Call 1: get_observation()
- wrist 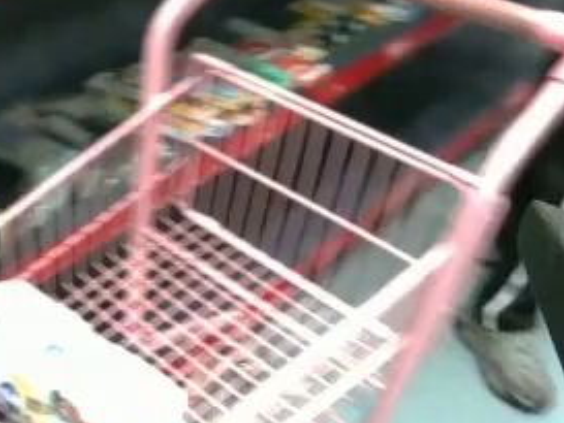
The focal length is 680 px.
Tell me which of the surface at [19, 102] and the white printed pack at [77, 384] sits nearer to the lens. white printed pack at [77, 384]
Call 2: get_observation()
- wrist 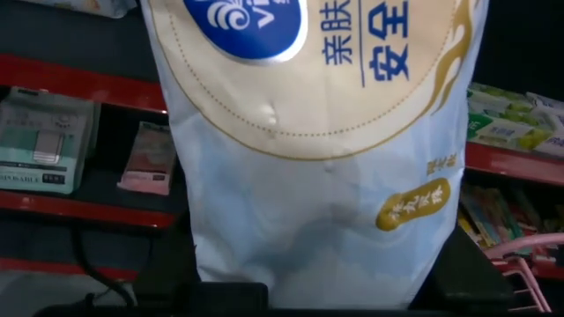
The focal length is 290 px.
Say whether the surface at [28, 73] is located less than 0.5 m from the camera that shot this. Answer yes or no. yes
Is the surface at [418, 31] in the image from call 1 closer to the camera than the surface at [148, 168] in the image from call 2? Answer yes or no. no
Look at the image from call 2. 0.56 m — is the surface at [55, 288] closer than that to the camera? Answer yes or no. no
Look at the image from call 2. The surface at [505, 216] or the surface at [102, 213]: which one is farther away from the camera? surface at [505, 216]
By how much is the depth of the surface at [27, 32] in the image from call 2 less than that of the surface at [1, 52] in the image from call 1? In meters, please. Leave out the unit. 0.629
